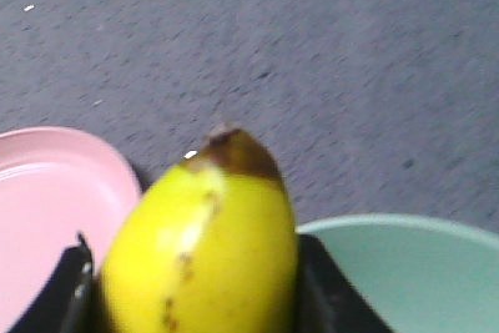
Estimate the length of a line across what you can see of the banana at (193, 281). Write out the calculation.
True span: about 3.0 cm
Endpoints: (101, 275), (293, 289)
Span in the image = sqrt((293 - 101)^2 + (289 - 275)^2) = 193 px
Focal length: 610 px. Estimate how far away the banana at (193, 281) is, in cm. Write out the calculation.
Depth = focal length * true span / span in the image = 610 * 3.0 / 193 = 9.5 cm
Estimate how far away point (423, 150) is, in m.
0.382
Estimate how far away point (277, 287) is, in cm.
9.2
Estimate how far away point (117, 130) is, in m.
0.462
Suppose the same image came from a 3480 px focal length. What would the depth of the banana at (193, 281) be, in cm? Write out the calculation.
Depth = focal length * true span / span in the image = 3480 * 3.0 / 193 = 54.1 cm
